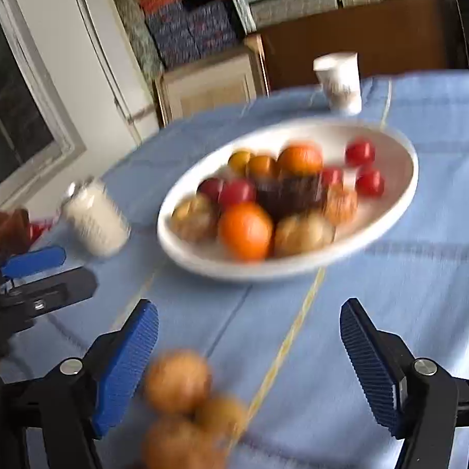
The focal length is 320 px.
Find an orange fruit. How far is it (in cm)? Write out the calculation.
Pixel: (247, 227)
Edge pixels: (218, 231), (272, 231)
Apparent size = 272 - 218 = 54 px
Actual size ≈ 4.1 cm
Distance = focal length × actual size / apparent size = 320 × 4.1 / 54 = 24.3 cm
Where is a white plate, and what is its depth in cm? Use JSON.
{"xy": [210, 260], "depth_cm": 24.8}
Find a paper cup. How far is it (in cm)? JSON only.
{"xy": [338, 74], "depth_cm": 43.5}
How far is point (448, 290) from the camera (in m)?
0.181
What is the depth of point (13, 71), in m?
1.051
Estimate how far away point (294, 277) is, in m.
0.242
